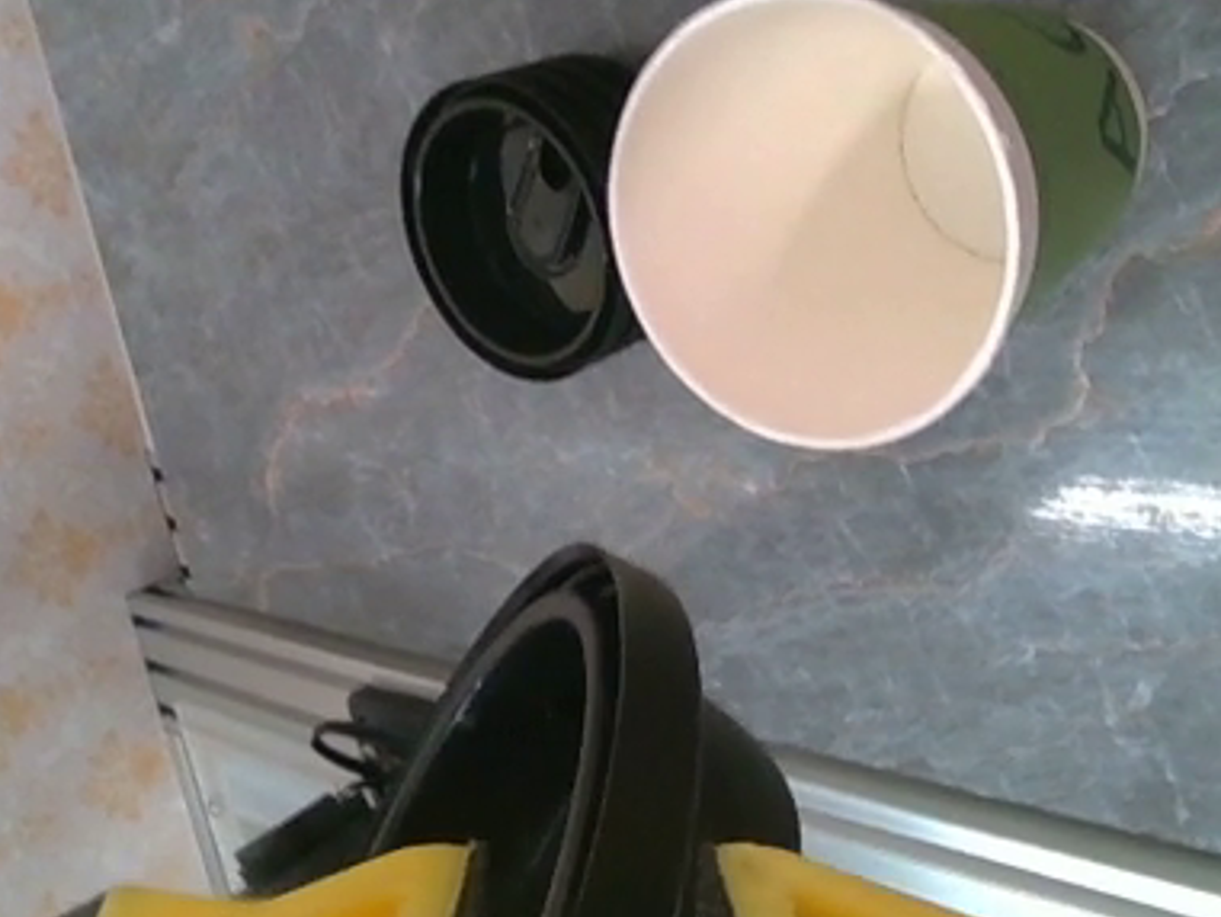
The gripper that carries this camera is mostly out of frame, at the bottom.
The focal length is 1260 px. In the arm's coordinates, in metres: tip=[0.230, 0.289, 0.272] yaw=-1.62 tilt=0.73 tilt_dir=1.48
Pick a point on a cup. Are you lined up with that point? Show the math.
Cup: pixel (847, 174)
Where the gripper would land if lowered straight down: (630, 872)
Gap right in the image ≈ -0.114 m, ignoring height (the point only appears right of the landing spot because of the viewpoint)
Gap up in the image ≈ -0.002 m
Image right, in the arm's axes = (cos(yaw), sin(yaw)) = (cos(-1.62), sin(-1.62)) = (-0.049, -0.999)
Image up, in the arm's axes = (-sin(yaw), cos(yaw)) = (0.999, -0.049)
Move = gap right × image right + gap up × image up = -0.114 × (-0.049, -0.999) + (-0.002) × (0.999, -0.049) = (0.004, 0.114) m
Goal = tip + move = (0.230, 0.289) + (0.004, 0.114) = (0.234, 0.403) m
Distance to move = √(0.004² + 0.114²) = 0.114 m
Lined up (within 0.02 m)? 0.114 ≥ 0.02, so no
